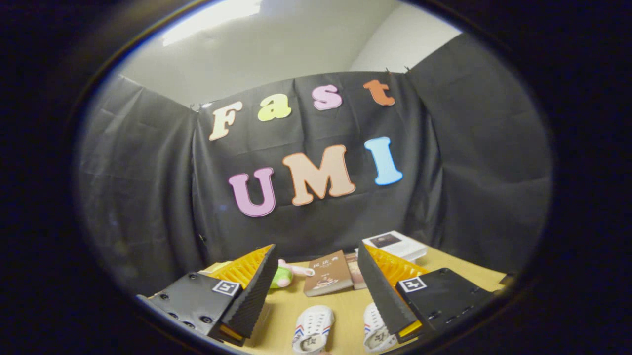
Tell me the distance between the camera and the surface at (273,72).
157.7 cm.
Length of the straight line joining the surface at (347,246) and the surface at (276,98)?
123.6 cm.
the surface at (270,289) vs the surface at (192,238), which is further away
The surface at (192,238).
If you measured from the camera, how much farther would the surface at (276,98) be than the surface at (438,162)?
14.2 cm.
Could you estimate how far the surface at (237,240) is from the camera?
90.8 cm.
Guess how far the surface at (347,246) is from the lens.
88.9 cm.
